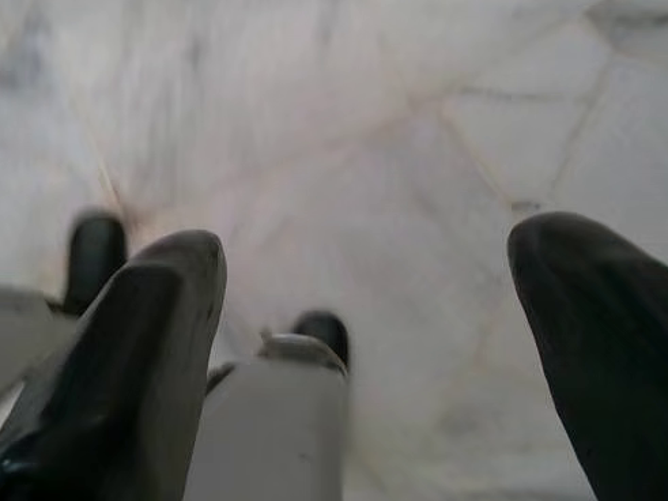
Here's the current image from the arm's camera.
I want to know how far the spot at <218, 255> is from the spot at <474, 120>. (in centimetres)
~54.9 centimetres

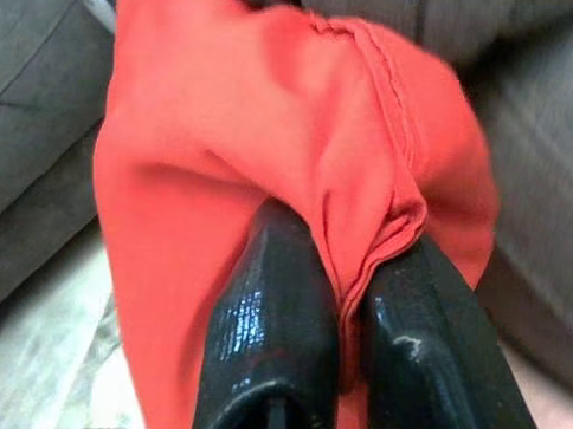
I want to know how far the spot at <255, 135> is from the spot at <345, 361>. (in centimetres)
~4.1 centimetres

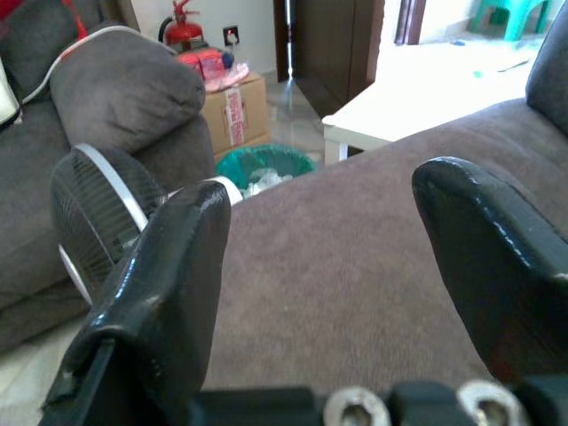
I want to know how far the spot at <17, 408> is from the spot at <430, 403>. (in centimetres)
~102.0 centimetres

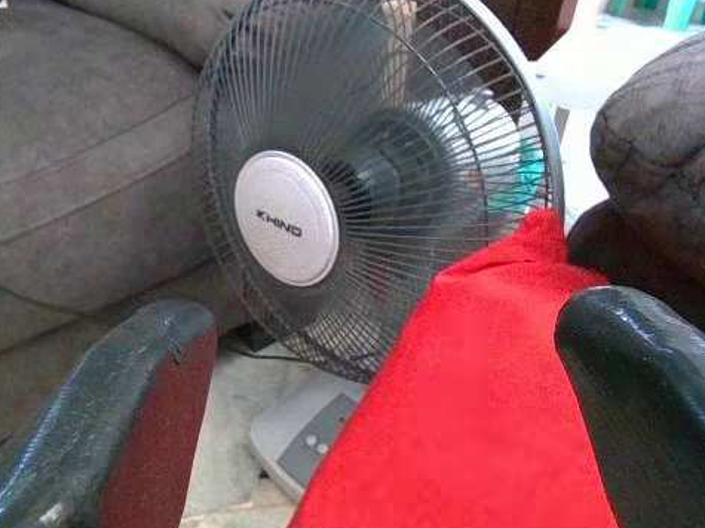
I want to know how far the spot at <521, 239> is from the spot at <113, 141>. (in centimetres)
~37.2 centimetres

